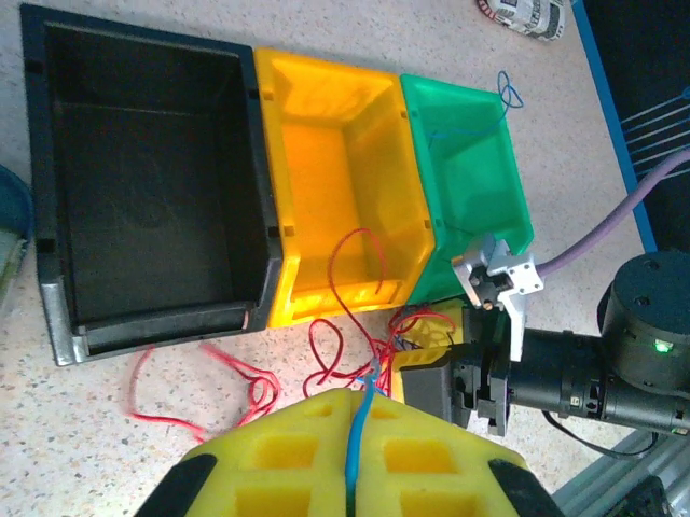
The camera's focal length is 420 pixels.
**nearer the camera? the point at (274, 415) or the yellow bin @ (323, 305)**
The point at (274, 415)

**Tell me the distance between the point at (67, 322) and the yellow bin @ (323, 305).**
156 mm

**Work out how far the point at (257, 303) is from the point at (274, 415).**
199 mm

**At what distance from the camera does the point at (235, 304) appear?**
266 mm

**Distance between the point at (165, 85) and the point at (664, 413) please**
380 mm

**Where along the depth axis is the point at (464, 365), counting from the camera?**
277 mm

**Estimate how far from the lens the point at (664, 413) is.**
251 mm

